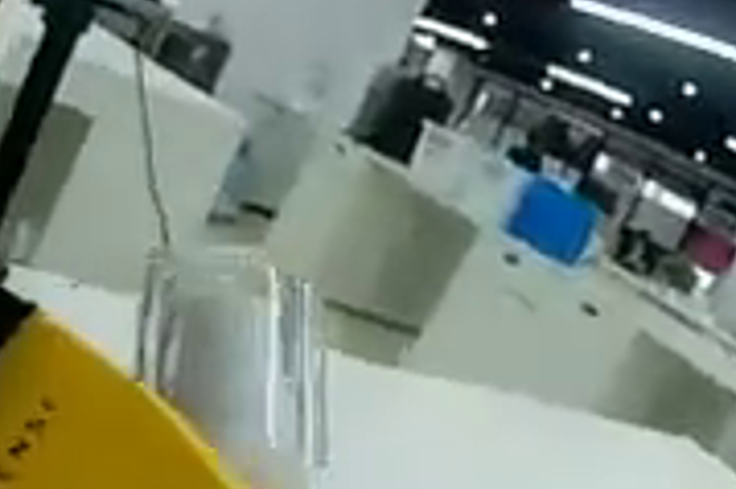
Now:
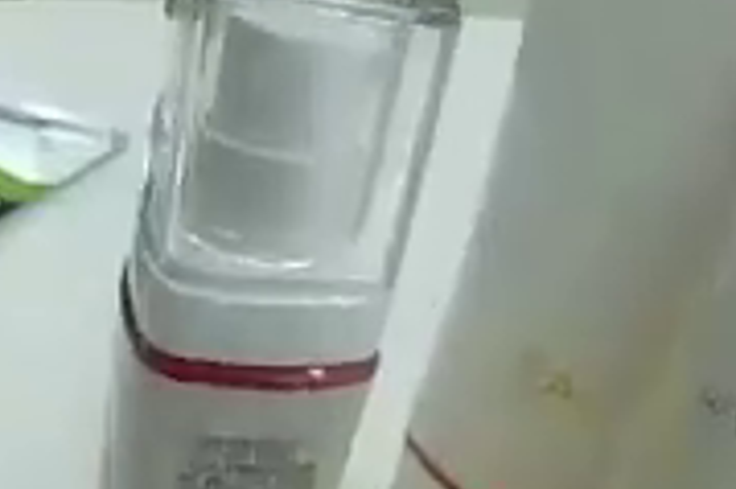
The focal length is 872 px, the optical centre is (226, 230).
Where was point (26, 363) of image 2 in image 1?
out of view
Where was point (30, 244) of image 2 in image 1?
out of view
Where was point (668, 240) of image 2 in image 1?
out of view
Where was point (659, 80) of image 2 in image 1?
out of view
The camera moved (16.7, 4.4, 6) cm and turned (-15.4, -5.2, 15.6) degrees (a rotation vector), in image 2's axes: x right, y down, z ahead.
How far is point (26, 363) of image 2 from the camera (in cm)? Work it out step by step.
In image 1: out of view, so can't triangulate
Depth ≈ 21.9 cm
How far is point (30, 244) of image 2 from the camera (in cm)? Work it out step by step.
In image 1: out of view, so can't triangulate
Depth ≈ 27.2 cm
